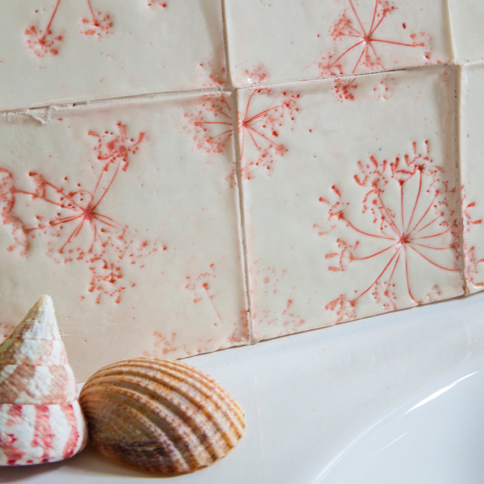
Query: Okay, the seashell at 160,416 versus the ceramic tile at 348,197: which one's closer to the camera?
Result: The seashell.
Query: I'd like to know the width of the ceramic tile at 348,197.
Result: Roughly 92mm.
Query: Estimate the real-world distance between the seashell at 160,416 and the ceramic tile at 348,197.
Result: Approximately 127mm.
Query: Along its longest axis, how long is the seashell at 160,416?
Result: About 54mm, I think.
